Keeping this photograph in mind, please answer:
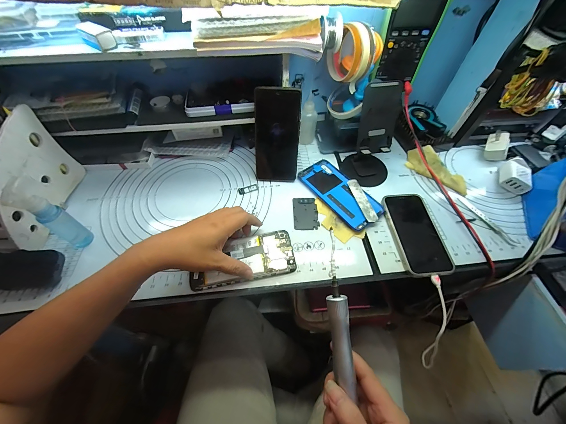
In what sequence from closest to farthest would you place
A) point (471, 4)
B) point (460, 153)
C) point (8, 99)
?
point (8, 99) → point (471, 4) → point (460, 153)

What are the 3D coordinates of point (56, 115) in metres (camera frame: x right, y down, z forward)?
(-0.360, -0.154, 0.382)

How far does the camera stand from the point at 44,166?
1.260ft

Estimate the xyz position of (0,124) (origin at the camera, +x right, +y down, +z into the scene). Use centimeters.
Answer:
(-37.9, -11.8, 32.2)

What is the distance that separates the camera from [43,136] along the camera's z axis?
0.38m

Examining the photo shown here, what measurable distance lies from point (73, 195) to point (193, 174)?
0.21 meters

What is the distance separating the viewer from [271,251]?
15.07 inches

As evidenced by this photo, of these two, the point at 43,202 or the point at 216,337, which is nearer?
the point at 43,202

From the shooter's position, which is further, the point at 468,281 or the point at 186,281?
the point at 468,281

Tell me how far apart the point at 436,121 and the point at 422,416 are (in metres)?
0.94

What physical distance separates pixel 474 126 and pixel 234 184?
49.5 centimetres

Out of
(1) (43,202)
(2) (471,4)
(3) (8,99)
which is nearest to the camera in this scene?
(1) (43,202)

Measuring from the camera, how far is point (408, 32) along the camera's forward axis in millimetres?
391

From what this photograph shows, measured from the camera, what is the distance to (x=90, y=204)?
431mm

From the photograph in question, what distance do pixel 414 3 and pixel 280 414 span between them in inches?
31.25

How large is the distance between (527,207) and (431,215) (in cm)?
18.1

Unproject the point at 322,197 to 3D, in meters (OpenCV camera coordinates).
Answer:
(0.074, -0.026, 0.446)

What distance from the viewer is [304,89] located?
1.621ft

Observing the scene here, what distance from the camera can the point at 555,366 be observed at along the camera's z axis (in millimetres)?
378

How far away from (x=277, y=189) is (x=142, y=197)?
0.25 meters

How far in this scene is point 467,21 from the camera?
17.13 inches

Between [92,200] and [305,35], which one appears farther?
[92,200]

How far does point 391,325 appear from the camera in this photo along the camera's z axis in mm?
738
